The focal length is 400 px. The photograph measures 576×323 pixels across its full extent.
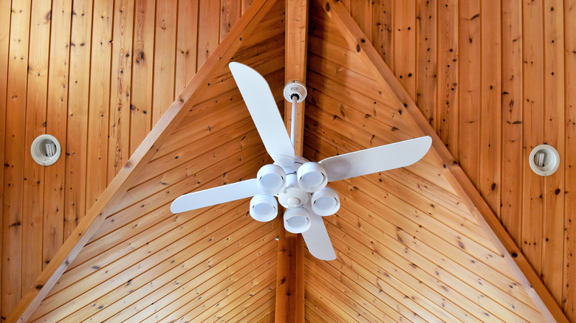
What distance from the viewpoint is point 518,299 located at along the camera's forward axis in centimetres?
219

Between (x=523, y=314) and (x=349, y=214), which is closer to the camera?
(x=523, y=314)

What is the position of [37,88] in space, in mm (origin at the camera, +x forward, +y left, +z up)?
(1905, 1199, 348)

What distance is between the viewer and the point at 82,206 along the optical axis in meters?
1.97

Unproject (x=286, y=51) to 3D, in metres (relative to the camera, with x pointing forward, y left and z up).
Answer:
(2.25, 0.01, 0.62)

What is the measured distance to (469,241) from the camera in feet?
7.36

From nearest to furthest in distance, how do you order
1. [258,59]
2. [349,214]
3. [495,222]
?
[495,222]
[258,59]
[349,214]

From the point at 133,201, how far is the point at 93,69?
77 centimetres

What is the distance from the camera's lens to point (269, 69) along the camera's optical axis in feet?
8.13

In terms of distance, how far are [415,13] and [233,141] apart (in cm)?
134

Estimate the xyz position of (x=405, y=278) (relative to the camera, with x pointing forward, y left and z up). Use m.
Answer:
(2.89, -0.86, -0.85)

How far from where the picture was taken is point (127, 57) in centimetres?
198

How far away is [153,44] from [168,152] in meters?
0.61

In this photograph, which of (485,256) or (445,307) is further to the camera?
(445,307)

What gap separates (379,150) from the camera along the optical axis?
152 centimetres

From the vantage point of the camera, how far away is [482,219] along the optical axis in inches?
78.4

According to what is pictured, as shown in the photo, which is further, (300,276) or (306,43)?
(300,276)

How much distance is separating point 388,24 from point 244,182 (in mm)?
1145

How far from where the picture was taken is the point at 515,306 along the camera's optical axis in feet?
7.34

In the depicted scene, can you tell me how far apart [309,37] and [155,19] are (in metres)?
0.90

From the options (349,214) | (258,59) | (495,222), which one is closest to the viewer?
(495,222)

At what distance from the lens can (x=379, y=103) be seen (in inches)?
90.1

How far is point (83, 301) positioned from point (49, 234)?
0.78 metres
